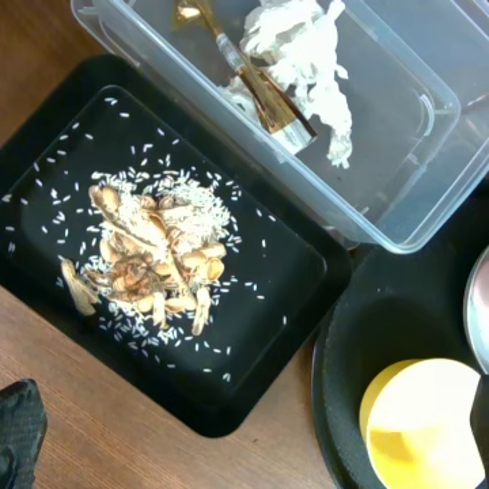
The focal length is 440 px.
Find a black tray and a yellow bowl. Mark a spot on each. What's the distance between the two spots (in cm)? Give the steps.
Black tray: pixel (75, 140), depth ~ 36.2 cm
Yellow bowl: pixel (416, 405), depth ~ 40.5 cm
Gap in the image plane ~ 37.7 cm
Depth gap = 40.5 - 36.2 = 4.3 cm
Straight-line distance = sqrt(gap in the image plane**2 + depth gap**2) = sqrt(37.7**2 + 4.3**2) = 37.9 cm
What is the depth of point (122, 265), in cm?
36.2
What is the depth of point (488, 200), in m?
0.425
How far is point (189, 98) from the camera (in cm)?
33.7
